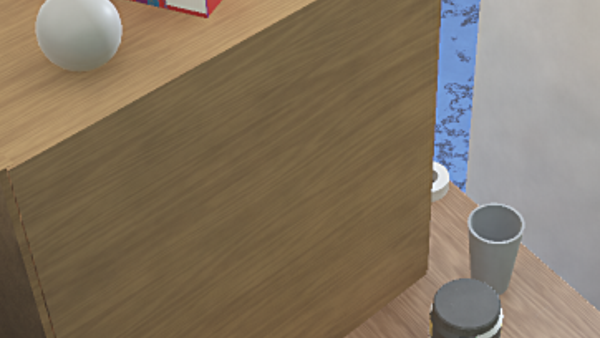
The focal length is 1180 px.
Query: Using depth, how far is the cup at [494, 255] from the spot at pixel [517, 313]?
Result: approx 0.3 feet
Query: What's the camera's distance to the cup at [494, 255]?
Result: I'd estimate 4.4 feet.
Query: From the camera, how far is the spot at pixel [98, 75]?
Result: Depth: 3.1 feet.
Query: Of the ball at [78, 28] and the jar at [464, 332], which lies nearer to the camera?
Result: The ball is nearer the lens.
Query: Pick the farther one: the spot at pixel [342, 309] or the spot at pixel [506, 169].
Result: The spot at pixel [506, 169] is the farther one.
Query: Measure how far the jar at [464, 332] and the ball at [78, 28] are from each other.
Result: My estimate is 1.8 feet.
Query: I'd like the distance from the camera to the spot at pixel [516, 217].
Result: Looks like 4.5 feet.
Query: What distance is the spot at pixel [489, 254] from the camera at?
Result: Estimated at 4.4 feet.
